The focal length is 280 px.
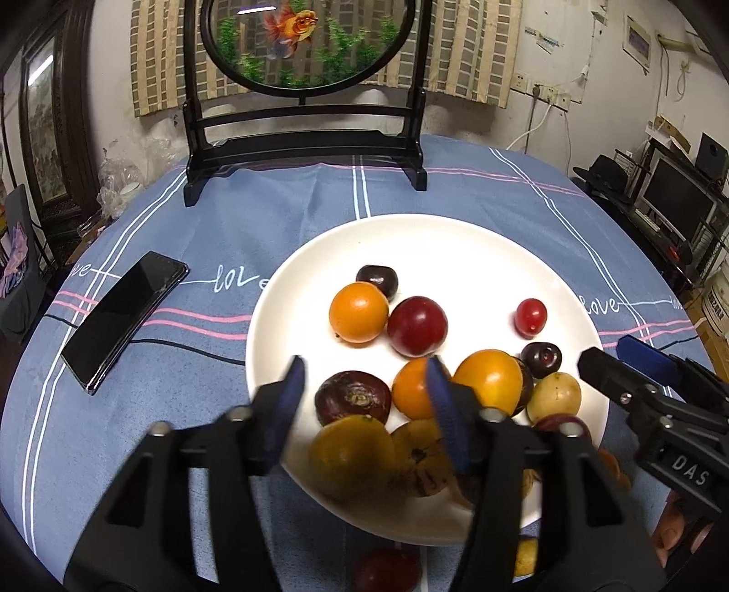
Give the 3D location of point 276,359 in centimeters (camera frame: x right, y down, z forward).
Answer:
(-5.3, 4.3, 15.8)

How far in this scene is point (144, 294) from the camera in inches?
7.83

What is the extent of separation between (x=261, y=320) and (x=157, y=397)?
10.0cm

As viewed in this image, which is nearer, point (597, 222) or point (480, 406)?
point (480, 406)

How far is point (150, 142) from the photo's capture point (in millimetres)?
830

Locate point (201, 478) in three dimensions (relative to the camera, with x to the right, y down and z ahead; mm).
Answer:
(-95, 111, 114)

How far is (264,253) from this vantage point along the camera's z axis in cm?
24.4

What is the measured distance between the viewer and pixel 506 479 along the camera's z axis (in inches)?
1.90

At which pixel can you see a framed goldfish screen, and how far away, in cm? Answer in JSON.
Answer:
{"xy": [301, 150], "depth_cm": 38.3}

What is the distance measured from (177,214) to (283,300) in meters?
0.251

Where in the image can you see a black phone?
(123,319)

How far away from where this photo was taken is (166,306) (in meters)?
0.199

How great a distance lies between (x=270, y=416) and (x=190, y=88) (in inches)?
17.43

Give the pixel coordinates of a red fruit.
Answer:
[387, 569]

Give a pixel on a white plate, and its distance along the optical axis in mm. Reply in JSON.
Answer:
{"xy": [456, 255], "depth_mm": 248}

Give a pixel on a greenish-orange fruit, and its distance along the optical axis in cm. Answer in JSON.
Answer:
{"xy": [351, 456], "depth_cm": 9.3}

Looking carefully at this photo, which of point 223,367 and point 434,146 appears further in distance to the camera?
point 434,146

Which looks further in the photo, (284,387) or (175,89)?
(175,89)

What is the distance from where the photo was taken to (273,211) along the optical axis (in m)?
0.297

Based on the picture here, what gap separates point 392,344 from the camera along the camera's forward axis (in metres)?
0.174

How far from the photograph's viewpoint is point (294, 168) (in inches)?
15.85

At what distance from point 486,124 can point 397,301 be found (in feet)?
3.518
